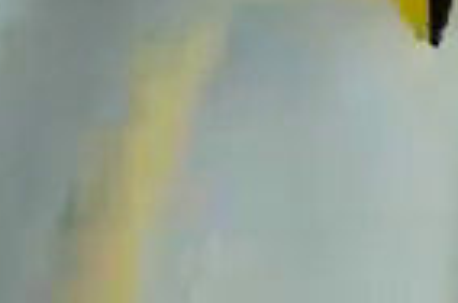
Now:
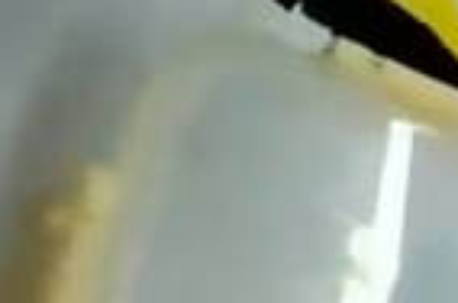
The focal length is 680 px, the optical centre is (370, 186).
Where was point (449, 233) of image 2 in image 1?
out of view
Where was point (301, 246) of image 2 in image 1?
[398, 150]
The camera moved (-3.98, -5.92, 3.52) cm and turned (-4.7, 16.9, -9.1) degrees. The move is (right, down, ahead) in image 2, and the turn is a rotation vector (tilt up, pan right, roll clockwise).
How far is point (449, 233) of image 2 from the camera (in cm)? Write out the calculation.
Same point in image 1: out of view, so can't triangulate
Estimated depth ≈ 24.6 cm
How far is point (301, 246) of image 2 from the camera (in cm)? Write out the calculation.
Same point in image 1: (398, 150)
Lens distortion: small
With the camera's turn undone = (398, 150) rotated by (4.7, -16.9, 9.1) degrees = (204, 80)
Shift in y = 80 − 246 = -166 px
Pixels from centre = 80 − 186 = -106 px
Depth = (focal length × move down − pixels from centre × move ahead) / shift = (680 × (-5.92) − (-106) × 3.52) / (-166) = (-4025.6 − (-373.12)) / (-166) = -3652.48 / (-166) = 22.0 cm
